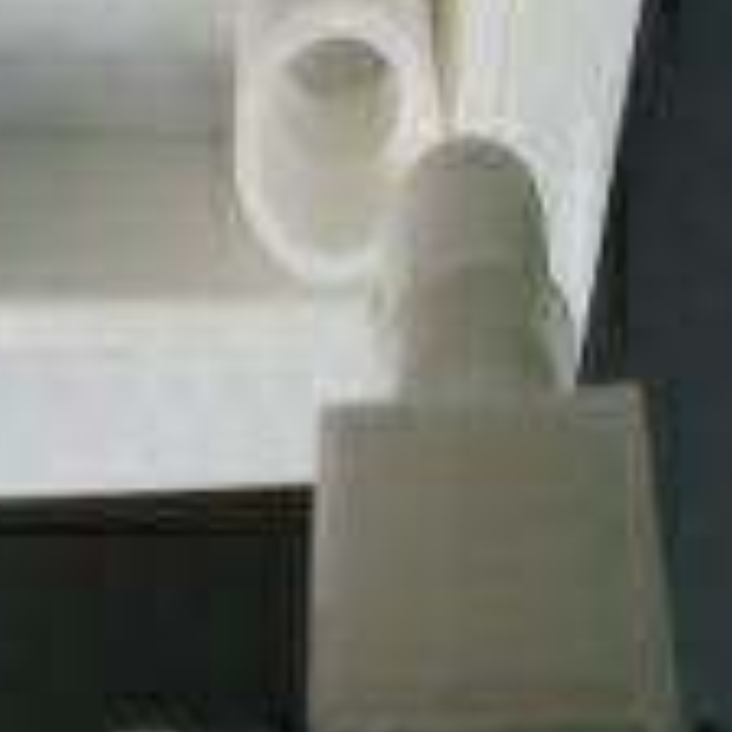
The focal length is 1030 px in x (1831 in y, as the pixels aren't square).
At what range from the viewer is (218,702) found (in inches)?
10.56

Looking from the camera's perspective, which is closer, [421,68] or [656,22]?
[421,68]

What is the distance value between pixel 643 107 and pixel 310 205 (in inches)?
2.78

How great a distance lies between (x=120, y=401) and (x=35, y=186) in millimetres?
26

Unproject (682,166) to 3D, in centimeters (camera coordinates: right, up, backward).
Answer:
(6.5, 2.3, -20.7)

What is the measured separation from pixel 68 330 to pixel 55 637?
0.295ft

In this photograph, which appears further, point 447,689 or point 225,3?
point 225,3

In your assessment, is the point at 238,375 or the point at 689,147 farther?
the point at 689,147

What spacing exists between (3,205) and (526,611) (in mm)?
130

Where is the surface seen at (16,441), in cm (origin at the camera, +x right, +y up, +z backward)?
(-6.0, -0.7, -18.4)

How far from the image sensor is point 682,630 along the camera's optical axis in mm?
270

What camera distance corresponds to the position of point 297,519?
242mm

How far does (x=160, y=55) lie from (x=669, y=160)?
101mm

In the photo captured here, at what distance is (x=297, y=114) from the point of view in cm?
17.8

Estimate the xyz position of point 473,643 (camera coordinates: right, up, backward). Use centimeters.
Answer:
(0.8, -1.2, -7.8)

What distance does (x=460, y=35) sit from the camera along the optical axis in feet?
0.523

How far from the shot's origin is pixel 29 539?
0.779ft

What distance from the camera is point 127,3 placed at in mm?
180

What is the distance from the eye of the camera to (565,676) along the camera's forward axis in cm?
7.7

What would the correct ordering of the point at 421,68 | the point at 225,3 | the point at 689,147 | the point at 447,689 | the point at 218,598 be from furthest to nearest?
the point at 218,598 > the point at 689,147 > the point at 225,3 > the point at 421,68 > the point at 447,689

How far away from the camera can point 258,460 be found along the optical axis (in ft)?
0.628

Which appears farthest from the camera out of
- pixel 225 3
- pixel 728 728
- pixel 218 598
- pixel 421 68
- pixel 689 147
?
pixel 728 728

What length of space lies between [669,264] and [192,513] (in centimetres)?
11.1
